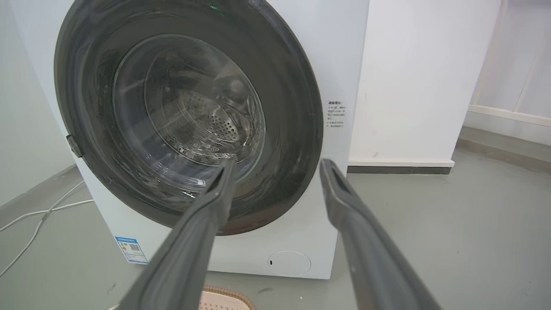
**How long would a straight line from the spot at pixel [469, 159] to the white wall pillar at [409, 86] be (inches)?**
26.3

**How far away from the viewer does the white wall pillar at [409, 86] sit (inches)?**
33.8

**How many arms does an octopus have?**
An octopus has eight arms.

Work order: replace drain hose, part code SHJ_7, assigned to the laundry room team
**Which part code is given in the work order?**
SHJ_7

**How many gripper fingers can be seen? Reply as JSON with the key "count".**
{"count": 2}

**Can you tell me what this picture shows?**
A white front-loading washing machine stands on a grey floor near white walls, with a robot gripper reaching into view.

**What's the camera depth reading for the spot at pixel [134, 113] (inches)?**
17.1

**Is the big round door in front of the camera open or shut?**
Shut

